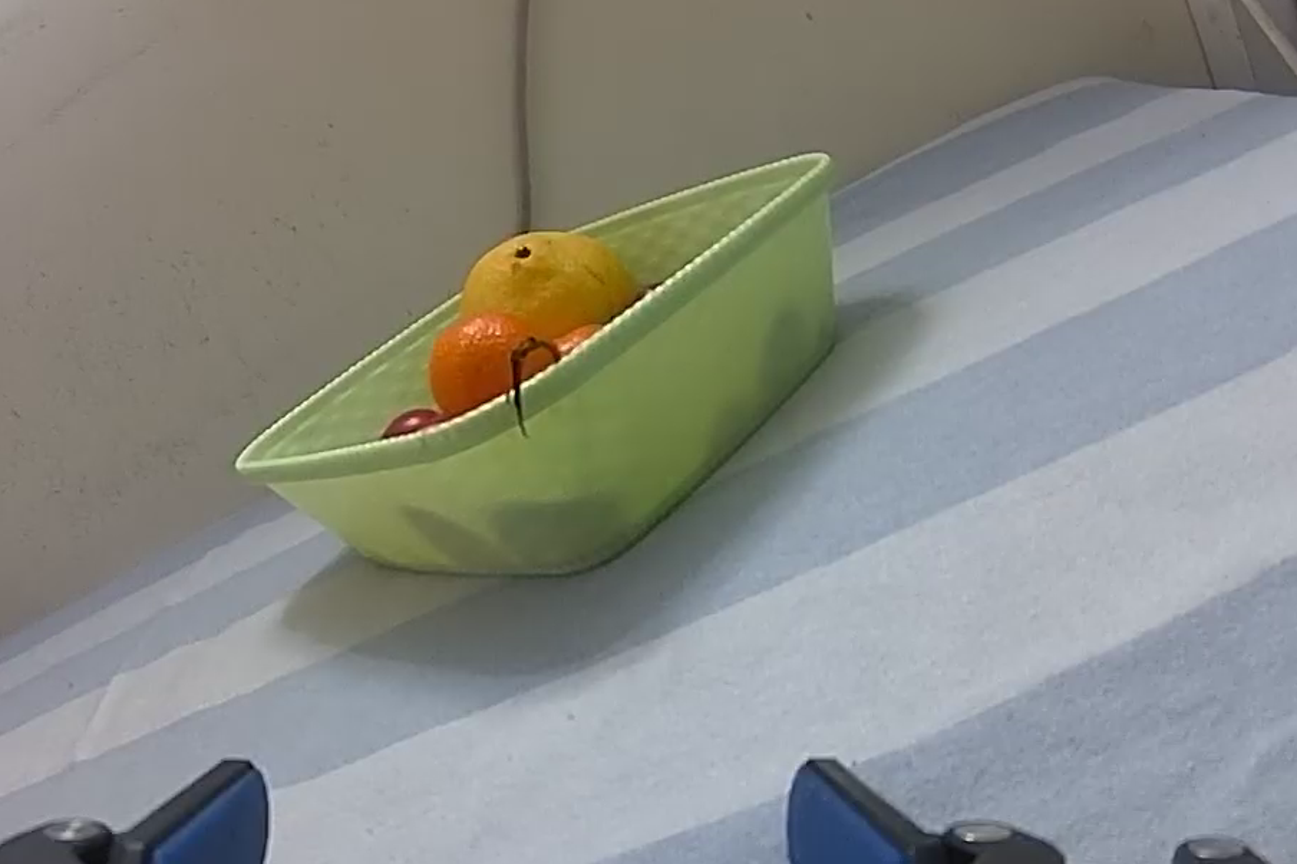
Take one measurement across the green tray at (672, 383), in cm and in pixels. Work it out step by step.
Real size: about 17.2 cm
Opposite edges: (355, 548), (828, 226)
Size in the image = sqrt((828 - 355)^2 + (548 - 226)^2) = 572 px
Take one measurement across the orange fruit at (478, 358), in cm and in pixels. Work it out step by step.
Real size: about 3.4 cm
Opposite edges: (431, 387), (528, 329)
Size in the image = sqrt((528 - 431)^2 + (387 - 329)^2) = 113 px
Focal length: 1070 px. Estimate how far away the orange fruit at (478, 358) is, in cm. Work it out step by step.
Distance = focal length * real size / size in the image = 1070 * 3.4 / 113 = 32.2 cm
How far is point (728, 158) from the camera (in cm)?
49.3
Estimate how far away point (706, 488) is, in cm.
27.8
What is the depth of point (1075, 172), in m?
0.343
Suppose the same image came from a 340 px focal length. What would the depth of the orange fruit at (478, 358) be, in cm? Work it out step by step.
Distance = focal length * real size / size in the image = 340 * 3.4 / 113 = 10.2 cm
